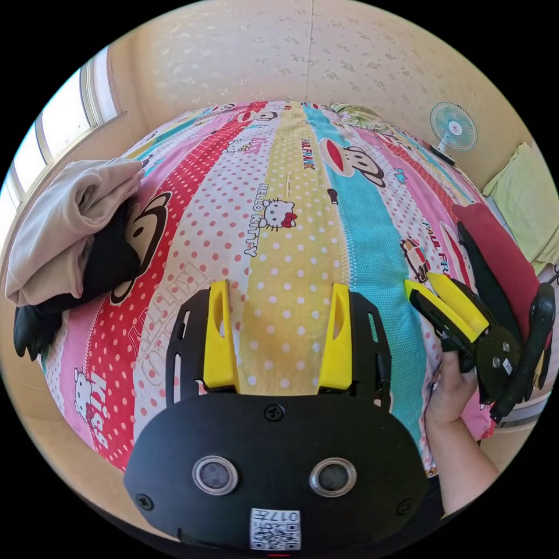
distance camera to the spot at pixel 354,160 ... 28.7 centimeters
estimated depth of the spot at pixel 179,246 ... 16.9 centimeters
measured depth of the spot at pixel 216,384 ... 6.1 centimeters
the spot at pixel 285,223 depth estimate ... 18.6 centimeters
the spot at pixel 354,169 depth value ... 26.8 centimeters
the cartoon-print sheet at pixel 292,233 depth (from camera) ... 18.0 centimeters
